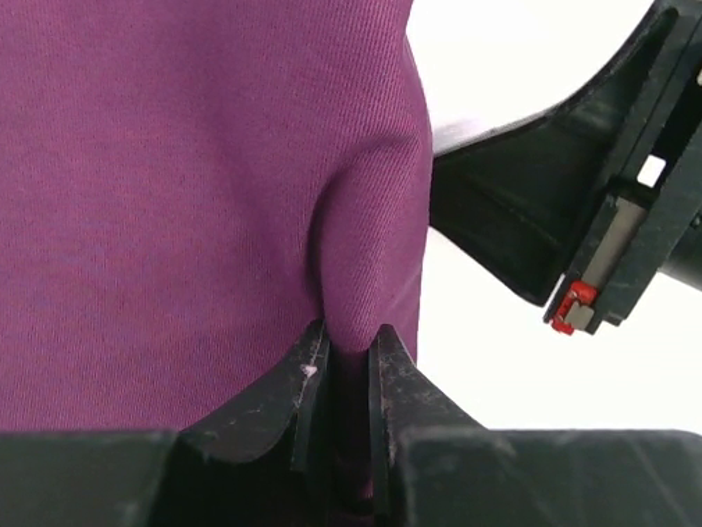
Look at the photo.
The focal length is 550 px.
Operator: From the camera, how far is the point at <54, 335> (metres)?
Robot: 0.158 meters.
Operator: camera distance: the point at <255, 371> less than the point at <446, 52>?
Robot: Yep.
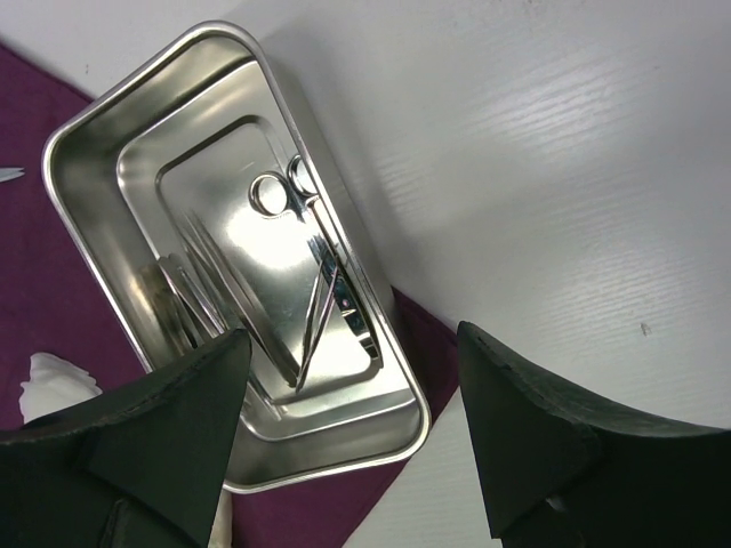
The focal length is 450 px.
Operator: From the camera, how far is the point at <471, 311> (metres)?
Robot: 0.256 meters.
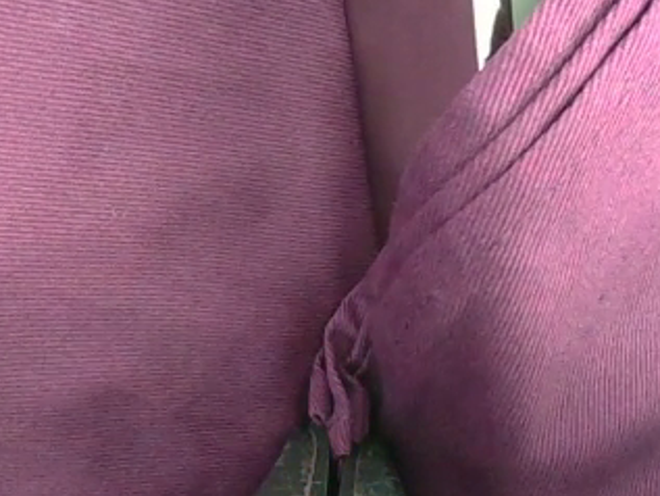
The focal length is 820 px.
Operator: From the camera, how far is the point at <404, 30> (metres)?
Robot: 0.121 meters.
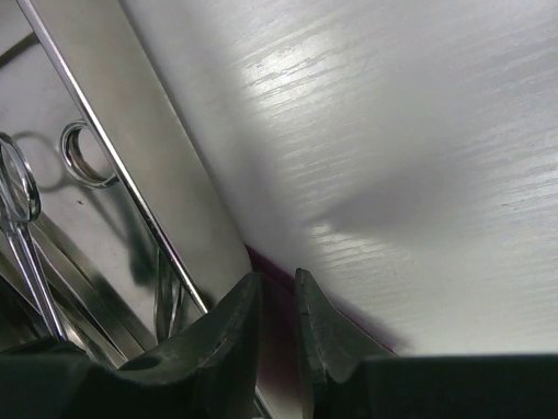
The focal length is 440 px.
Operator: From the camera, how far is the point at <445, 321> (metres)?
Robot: 0.163 meters.
